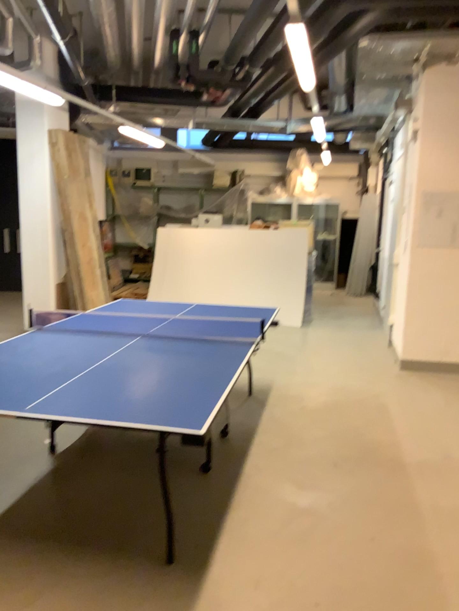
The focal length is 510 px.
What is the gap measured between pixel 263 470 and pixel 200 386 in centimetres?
106

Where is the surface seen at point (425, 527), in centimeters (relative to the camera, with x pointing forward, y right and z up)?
(259, 101, -117)

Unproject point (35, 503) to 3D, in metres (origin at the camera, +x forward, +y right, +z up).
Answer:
(2.70, -1.03, -1.09)

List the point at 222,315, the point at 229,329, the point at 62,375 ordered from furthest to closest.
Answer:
the point at 222,315 → the point at 229,329 → the point at 62,375

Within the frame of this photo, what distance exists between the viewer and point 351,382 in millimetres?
4887

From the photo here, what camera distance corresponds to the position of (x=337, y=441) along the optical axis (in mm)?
3564

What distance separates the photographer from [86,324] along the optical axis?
328cm

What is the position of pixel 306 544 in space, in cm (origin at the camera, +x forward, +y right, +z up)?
(242, 37, -117)

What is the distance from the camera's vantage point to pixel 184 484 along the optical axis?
2.93 metres

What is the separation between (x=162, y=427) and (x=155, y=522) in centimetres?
86

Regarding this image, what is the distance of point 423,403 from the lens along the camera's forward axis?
14.5 feet

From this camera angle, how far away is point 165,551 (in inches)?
91.8

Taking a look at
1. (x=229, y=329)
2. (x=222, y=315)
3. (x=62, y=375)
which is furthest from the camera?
(x=222, y=315)

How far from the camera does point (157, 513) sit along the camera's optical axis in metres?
2.64

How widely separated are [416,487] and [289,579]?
1.18 metres

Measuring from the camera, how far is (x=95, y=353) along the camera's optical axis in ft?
9.28

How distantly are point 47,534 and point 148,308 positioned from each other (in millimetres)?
1768

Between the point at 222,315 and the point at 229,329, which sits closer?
the point at 229,329

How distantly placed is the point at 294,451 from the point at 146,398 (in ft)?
5.11

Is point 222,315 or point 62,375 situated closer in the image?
point 62,375

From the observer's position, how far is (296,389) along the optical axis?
463cm

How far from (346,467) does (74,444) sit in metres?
1.79
